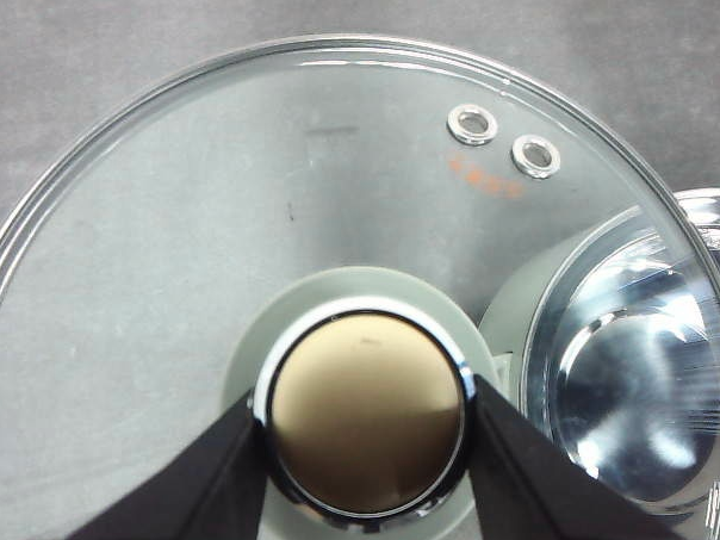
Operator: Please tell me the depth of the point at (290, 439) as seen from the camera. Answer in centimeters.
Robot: It's about 10.4 cm away.
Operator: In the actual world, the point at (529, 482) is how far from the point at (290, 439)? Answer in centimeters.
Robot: Straight line: 4.4 cm.
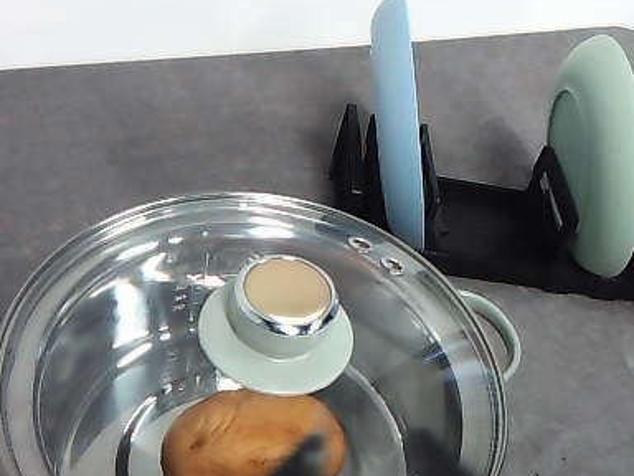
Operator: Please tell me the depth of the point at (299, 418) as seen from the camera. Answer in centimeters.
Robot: It's about 38.8 cm away.
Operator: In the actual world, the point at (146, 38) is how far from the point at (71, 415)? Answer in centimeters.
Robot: Straight line: 47.7 cm.
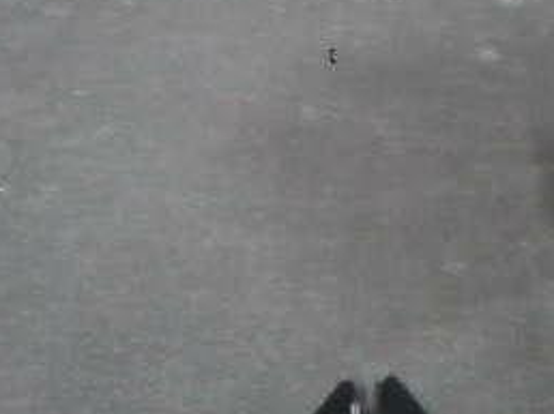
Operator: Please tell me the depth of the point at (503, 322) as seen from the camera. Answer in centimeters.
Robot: It's about 31.2 cm away.
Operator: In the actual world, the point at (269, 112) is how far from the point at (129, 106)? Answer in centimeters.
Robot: Straight line: 6.0 cm.
